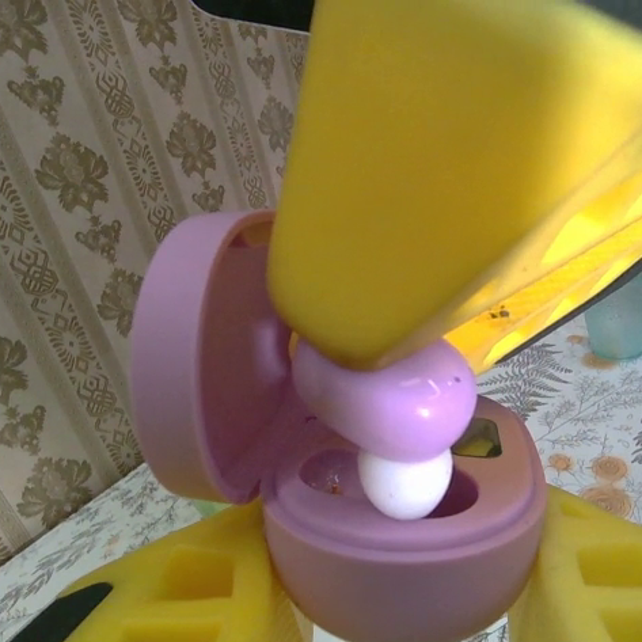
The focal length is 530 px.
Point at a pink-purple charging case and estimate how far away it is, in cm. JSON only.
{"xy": [227, 430], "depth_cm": 6.4}
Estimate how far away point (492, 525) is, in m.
0.06
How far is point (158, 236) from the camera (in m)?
0.58
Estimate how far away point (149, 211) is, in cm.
57.1
